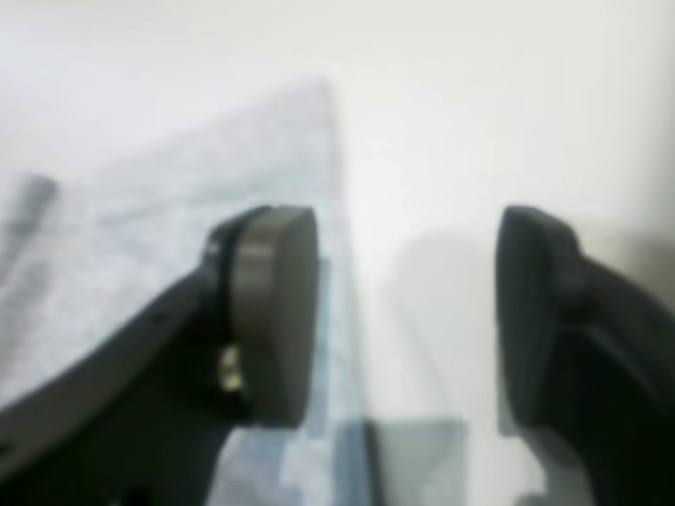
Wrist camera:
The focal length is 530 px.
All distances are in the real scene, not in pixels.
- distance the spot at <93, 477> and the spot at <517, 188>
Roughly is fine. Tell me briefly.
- They're about 9 cm apart.
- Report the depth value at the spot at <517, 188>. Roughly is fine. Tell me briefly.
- The spot at <517, 188> sits about 11 cm away.
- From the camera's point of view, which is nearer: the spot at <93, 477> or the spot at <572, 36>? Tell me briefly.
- The spot at <93, 477> sits closer.
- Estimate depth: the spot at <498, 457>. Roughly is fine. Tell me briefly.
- Around 11 cm.
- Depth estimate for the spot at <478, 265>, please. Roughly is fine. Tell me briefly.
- 11 cm, roughly.
